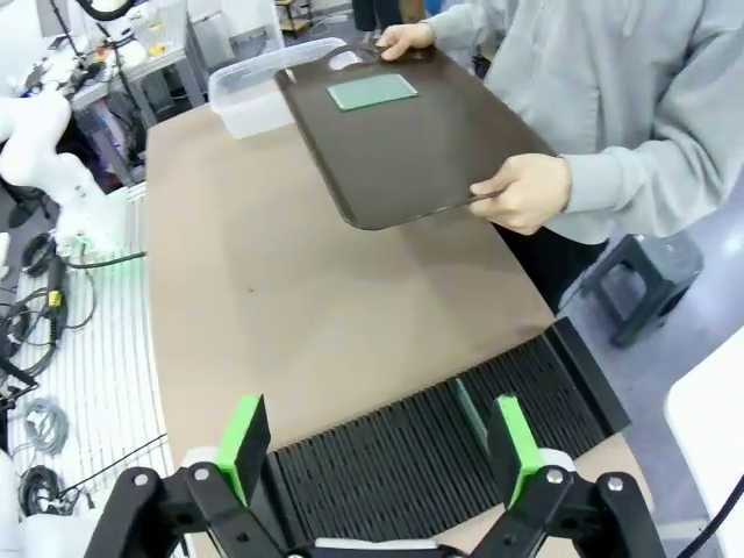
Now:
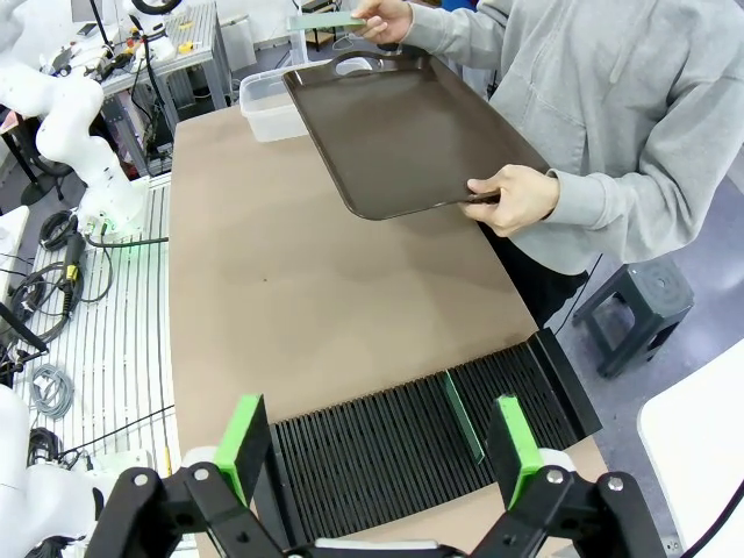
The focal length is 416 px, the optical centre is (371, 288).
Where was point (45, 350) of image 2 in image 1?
[35, 384]
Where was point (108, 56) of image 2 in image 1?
[80, 67]
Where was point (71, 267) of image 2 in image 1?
[53, 293]
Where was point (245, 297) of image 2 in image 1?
[231, 310]
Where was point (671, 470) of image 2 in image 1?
[703, 458]
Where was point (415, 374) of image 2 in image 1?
[424, 383]
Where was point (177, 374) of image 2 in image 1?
[167, 402]
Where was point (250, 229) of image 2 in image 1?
[231, 235]
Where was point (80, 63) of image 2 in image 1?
[52, 78]
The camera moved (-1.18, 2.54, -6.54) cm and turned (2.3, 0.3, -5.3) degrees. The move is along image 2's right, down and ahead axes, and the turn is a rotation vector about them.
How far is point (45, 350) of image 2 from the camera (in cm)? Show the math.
Same point in image 1: (35, 384)
Lens distortion: too large to triangulate
Estimated depth ≈ 73.5 cm
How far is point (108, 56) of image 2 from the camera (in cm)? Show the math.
Same point in image 1: (80, 67)
Lens distortion: too large to triangulate
Estimated depth ≈ 169.8 cm
